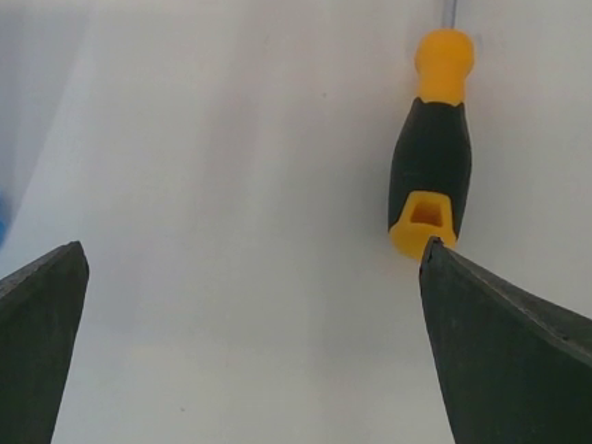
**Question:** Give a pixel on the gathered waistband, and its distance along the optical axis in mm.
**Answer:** No gathered waistband in view, so I can't say.

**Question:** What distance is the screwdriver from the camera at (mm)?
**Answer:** 229 millimetres

